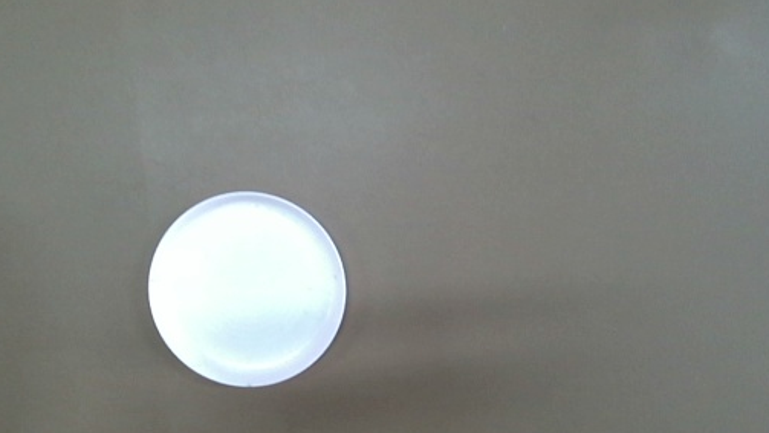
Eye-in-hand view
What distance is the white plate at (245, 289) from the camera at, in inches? 22.5 in
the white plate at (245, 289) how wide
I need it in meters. 0.186 m
